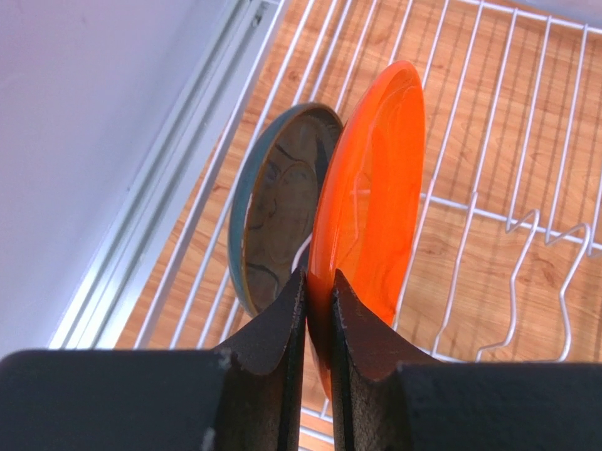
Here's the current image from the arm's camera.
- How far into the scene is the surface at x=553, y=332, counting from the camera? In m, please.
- 0.294 m
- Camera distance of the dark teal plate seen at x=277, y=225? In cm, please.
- 23.8 cm
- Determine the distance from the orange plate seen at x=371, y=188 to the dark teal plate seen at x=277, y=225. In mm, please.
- 74 mm
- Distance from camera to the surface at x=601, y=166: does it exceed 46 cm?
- no
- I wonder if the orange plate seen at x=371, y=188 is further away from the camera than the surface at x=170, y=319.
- no
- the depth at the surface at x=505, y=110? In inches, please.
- 13.6 in
